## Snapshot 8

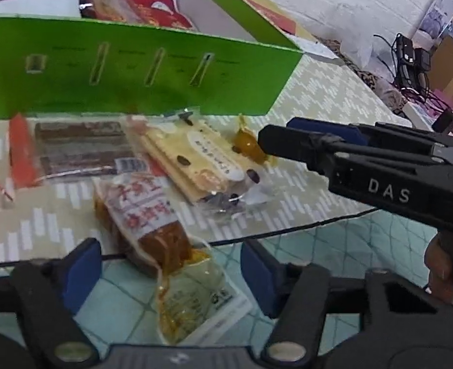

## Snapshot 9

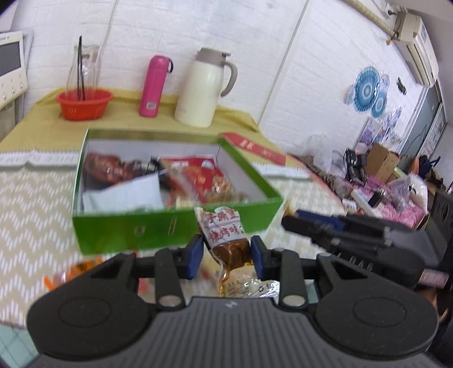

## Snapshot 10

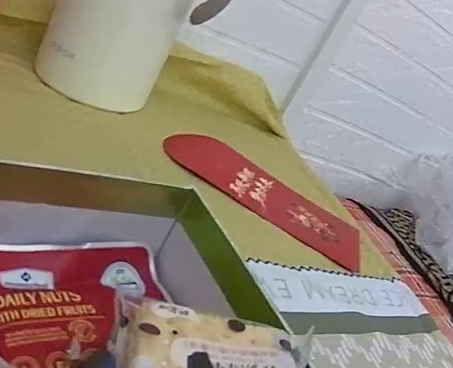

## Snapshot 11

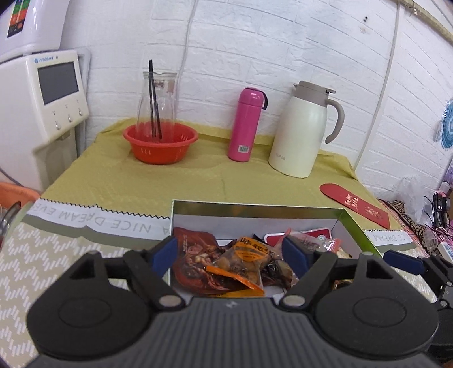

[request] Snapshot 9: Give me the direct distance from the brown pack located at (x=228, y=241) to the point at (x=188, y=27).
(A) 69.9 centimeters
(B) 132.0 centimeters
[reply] A
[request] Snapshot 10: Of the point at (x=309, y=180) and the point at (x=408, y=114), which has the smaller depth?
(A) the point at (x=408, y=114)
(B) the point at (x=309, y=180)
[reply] B
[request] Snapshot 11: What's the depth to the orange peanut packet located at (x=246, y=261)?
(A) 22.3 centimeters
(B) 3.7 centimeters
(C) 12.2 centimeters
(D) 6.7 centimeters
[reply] A
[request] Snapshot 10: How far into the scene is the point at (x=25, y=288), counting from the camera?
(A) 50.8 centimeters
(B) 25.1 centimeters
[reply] B
